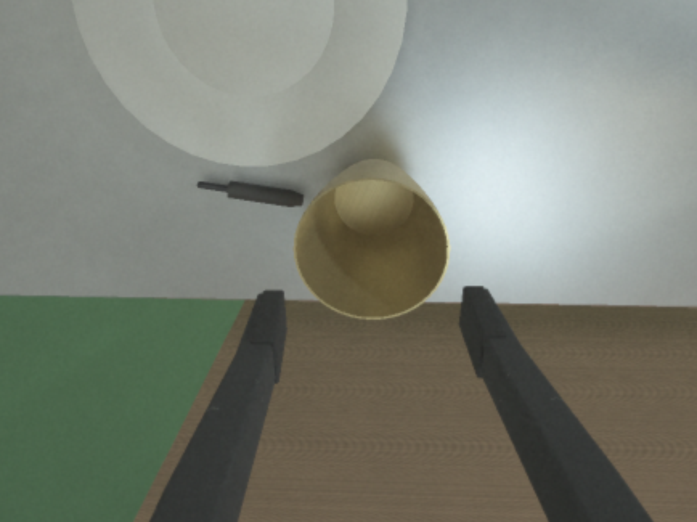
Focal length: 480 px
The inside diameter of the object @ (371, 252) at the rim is 65 millimetres.
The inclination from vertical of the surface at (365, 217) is 90 deg.
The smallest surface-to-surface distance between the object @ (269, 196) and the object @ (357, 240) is 15 millimetres.
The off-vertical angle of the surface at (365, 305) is 5 deg.
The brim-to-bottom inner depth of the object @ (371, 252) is 69 millimetres.
